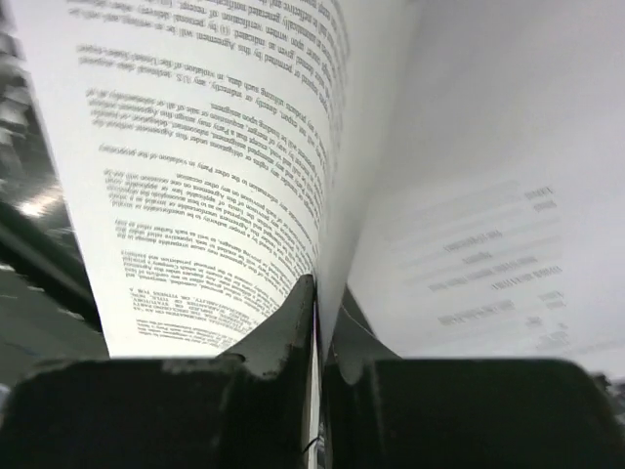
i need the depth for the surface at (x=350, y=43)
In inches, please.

5.8 in

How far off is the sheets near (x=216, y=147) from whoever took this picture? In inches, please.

7.0 in

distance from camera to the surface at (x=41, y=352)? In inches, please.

11.2 in

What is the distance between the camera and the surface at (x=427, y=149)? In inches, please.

6.9 in

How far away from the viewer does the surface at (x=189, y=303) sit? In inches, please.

9.3 in

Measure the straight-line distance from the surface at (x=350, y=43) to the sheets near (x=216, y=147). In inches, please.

2.9 in

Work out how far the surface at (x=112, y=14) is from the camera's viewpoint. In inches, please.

5.7 in

